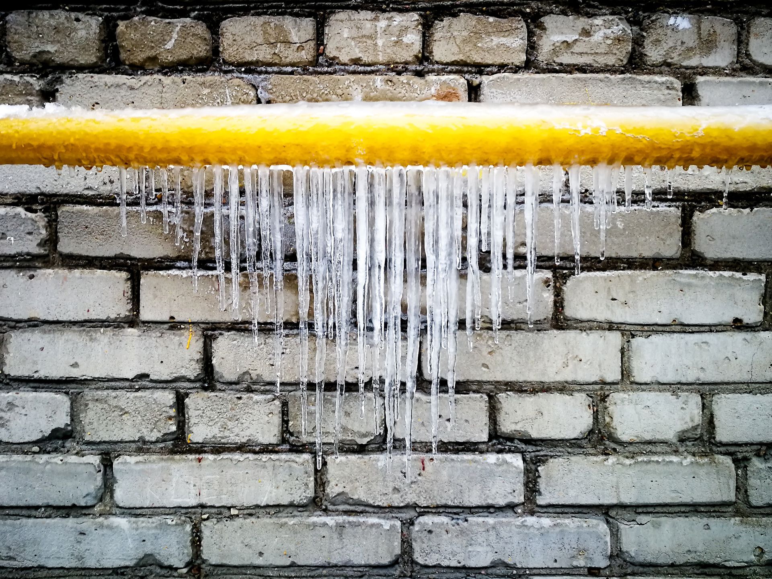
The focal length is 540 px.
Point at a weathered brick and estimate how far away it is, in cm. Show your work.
Position in the image: (360, 88)
Edges: (258, 88), (466, 88)
Span in the image = 466 − 258 = 208 px
True span ≈ 25.7 cm
Distance = focal length × true span ÷ span in the image = 540 × 25.7 ÷ 208 = 66.7 cm
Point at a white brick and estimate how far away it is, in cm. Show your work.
Position in the image: (666, 296)
Edges: (565, 296), (762, 296)
Span in the image = 762 − 565 = 197 px
True span ≈ 24.8 cm
Distance = focal length × true span ÷ span in the image = 540 × 24.8 ÷ 197 = 68.0 cm
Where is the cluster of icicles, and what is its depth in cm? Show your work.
Position in the image: (383, 261)
Edges: (124, 234), (670, 192)
Span in the image = √((670 − 124)² + (234 − 192)²) = 548 px
True span ≈ 60.3 cm
Distance = focal length × true span ÷ span in the image = 540 × 60.3 ÷ 548 = 59.4 cm
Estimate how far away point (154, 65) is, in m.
0.664
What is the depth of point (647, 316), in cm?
67.4
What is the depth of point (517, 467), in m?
0.676
